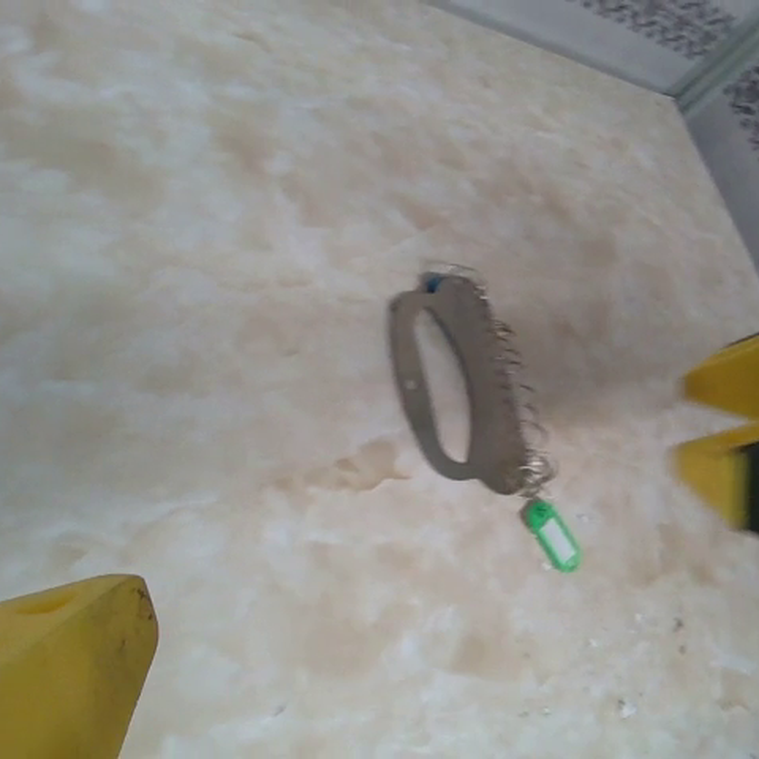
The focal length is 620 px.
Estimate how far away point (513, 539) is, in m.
0.381
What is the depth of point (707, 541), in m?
0.489
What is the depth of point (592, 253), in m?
0.563
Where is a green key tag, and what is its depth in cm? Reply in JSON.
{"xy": [541, 517], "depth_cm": 39.7}
